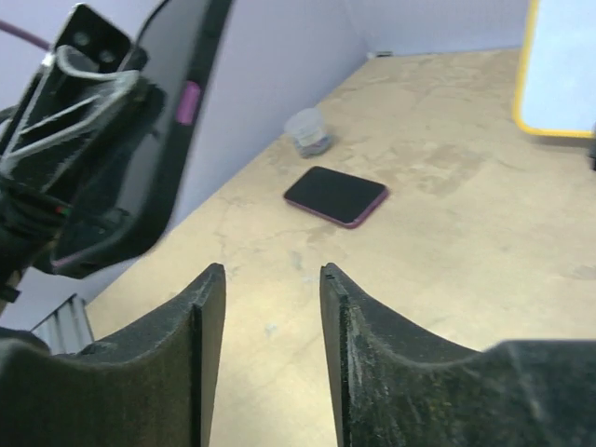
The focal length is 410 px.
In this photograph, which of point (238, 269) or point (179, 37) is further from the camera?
point (238, 269)

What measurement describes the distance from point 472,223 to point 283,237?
22.2cm

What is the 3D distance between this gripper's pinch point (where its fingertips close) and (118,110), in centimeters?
8.7

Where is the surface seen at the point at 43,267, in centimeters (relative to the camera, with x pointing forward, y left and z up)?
(29.3, 19.3, -3.3)

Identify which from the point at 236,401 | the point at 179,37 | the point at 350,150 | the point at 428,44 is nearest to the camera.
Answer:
the point at 179,37

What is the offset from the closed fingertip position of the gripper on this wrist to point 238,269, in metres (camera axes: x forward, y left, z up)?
(0.362, 0.066, -0.041)

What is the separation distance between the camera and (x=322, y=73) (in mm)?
794

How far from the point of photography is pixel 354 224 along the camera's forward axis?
463mm

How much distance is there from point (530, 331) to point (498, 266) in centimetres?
6.5

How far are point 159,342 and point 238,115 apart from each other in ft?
2.24

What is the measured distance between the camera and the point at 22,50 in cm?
52.1

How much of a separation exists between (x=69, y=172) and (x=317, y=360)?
262mm

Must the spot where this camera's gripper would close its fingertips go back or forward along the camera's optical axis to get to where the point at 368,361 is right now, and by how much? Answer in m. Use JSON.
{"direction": "back", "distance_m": 0.079}

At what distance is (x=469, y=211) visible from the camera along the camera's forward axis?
1.325 ft

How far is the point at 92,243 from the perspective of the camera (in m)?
0.13

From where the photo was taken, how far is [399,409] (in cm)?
5.6

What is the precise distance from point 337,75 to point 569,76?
0.49 metres

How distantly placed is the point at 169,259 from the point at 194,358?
557 millimetres

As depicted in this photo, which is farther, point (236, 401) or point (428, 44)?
point (428, 44)

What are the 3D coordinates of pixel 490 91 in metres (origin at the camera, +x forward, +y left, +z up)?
(0.537, -0.248, 0.170)

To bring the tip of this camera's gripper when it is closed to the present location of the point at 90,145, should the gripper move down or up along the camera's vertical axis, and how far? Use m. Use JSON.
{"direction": "up", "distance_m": 0.051}

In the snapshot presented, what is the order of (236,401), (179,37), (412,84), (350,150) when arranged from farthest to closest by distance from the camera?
1. (412,84)
2. (350,150)
3. (236,401)
4. (179,37)

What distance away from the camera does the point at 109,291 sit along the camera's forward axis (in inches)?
24.76

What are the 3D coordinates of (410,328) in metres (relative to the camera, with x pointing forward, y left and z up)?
(0.088, -0.024, -0.023)

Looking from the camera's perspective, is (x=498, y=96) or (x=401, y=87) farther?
(x=401, y=87)

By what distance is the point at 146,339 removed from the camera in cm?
7.7

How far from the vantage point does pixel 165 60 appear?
15.9cm
